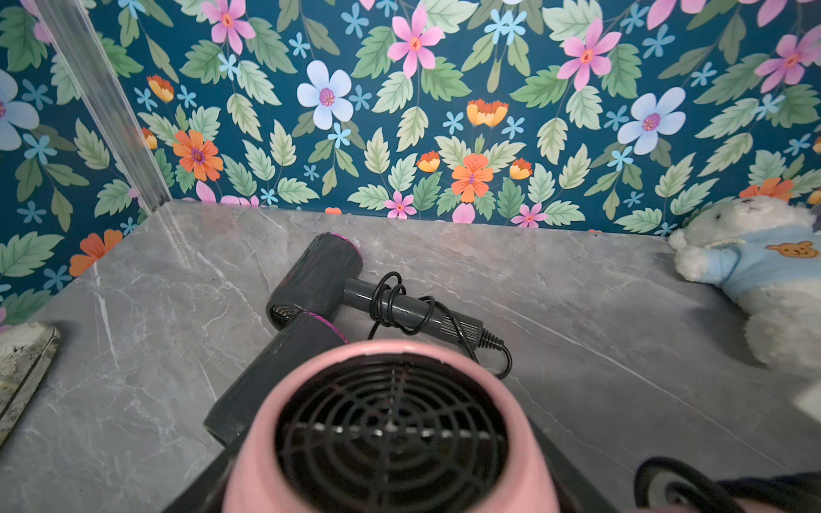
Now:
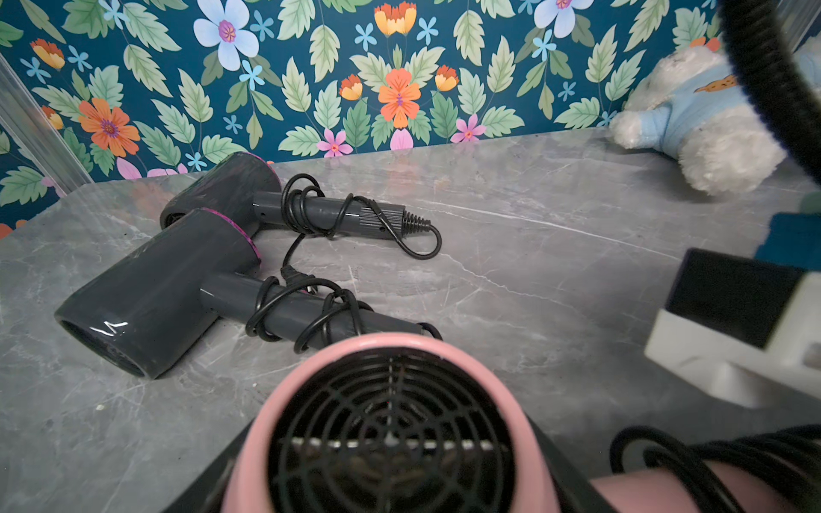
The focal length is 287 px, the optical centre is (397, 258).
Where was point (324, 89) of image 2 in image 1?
[403, 158]
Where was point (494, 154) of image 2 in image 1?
[555, 252]
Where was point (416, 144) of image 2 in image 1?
[477, 218]
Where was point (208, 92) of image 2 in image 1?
[296, 143]
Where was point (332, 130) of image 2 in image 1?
[402, 192]
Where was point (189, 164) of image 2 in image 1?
[261, 197]
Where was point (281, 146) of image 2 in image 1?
[350, 198]
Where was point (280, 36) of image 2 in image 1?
[374, 109]
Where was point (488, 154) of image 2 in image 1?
[549, 250]
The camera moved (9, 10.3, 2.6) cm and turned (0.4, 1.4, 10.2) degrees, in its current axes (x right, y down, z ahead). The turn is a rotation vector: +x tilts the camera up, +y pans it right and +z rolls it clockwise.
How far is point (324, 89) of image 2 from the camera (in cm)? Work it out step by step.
Same point in image 1: (403, 158)
Lens distortion: small, but non-square pixels can throw off triangulation
Depth ≈ 47.1 cm
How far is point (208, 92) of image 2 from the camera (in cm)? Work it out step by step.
Same point in image 1: (296, 143)
Lens distortion: small, but non-square pixels can throw off triangulation
Depth ≈ 46.4 cm
